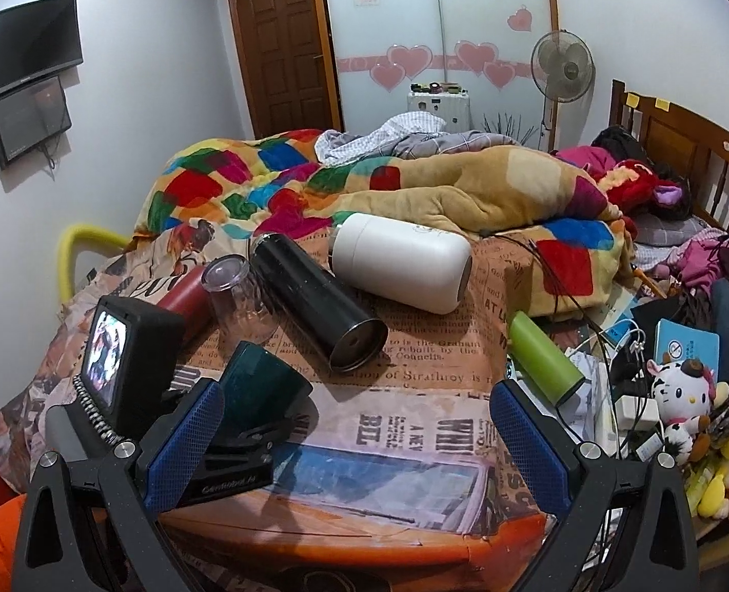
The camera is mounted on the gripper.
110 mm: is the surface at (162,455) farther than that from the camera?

No

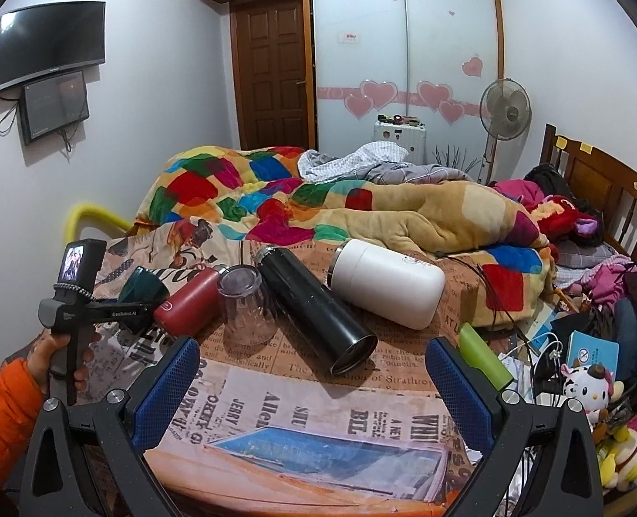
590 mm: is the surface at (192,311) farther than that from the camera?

No

